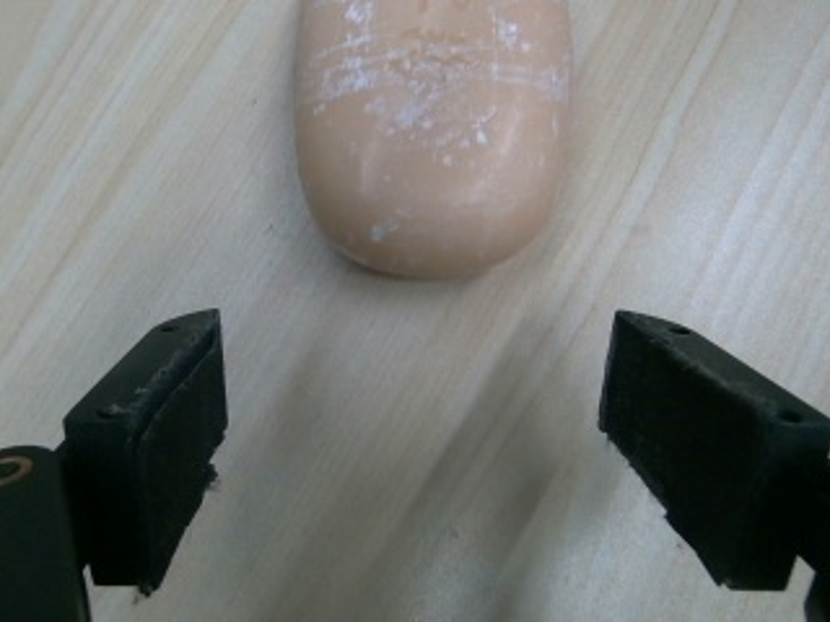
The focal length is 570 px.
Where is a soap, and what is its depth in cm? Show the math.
Pixel: (431, 138)
Endpoints: (296, 139), (564, 139)
Span in pixels = 564 − 296 = 268 px
Physical span ≈ 5.3 cm
Depth = focal length × physical span / span in pixels = 570 × 5.3 / 268 = 11.3 cm
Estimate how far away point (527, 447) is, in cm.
12.2
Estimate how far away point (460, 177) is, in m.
0.105
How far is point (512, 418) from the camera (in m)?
0.123
